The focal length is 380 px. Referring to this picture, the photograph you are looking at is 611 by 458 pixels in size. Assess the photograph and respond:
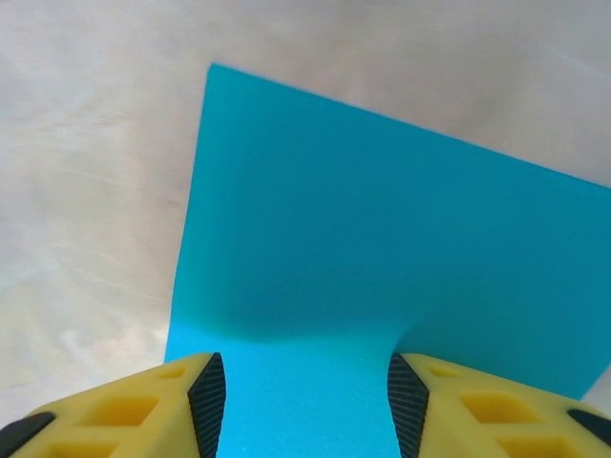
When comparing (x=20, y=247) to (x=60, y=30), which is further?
(x=20, y=247)

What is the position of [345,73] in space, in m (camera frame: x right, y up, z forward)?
(0.009, 0.031, 0.073)

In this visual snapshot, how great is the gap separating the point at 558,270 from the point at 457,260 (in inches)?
0.74

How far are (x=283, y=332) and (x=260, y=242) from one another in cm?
2.5

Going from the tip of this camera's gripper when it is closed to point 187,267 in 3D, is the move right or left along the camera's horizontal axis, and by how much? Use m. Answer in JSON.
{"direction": "left", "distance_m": 0.032}

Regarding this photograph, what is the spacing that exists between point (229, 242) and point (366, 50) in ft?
0.175

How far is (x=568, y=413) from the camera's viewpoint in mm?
62

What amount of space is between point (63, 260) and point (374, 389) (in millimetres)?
99

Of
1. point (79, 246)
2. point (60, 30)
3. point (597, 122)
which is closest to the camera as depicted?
point (597, 122)

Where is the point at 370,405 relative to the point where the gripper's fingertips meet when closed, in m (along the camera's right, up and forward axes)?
(0.017, -0.011, 0.005)

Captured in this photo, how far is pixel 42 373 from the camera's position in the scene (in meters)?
0.138

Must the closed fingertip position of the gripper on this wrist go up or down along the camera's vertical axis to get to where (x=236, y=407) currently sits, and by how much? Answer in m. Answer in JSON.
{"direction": "down", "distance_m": 0.019}

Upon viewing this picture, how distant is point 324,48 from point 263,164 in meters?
0.027

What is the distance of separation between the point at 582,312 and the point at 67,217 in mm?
131

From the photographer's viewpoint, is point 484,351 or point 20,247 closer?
point 484,351

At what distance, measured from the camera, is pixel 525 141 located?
0.068m

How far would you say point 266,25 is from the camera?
7.5cm

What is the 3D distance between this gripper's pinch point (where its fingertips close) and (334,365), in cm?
0.8

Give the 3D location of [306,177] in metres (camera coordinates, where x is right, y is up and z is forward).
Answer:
(0.001, 0.012, 0.083)

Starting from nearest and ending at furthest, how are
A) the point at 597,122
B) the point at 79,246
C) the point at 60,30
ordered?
1. the point at 597,122
2. the point at 60,30
3. the point at 79,246

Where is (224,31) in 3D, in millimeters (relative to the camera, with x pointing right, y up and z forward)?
(-16, 41, 78)

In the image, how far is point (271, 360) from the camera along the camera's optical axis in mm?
103

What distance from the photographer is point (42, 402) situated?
5.66 inches

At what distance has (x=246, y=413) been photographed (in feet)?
0.369

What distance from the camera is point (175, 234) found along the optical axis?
98 millimetres

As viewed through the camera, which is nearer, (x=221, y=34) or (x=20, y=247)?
(x=221, y=34)

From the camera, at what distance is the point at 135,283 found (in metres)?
0.109
